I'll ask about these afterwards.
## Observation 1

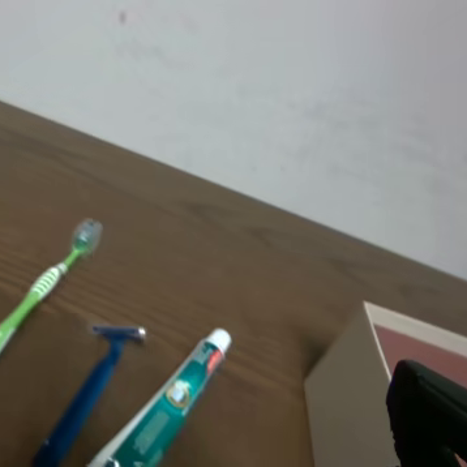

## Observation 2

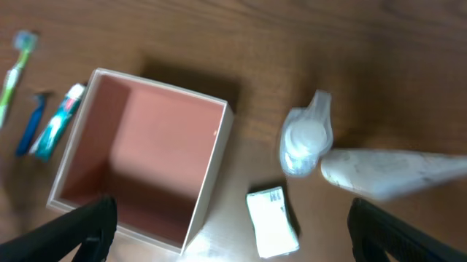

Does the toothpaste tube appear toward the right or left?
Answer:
Left
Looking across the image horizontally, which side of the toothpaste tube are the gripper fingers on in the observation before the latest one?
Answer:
Right
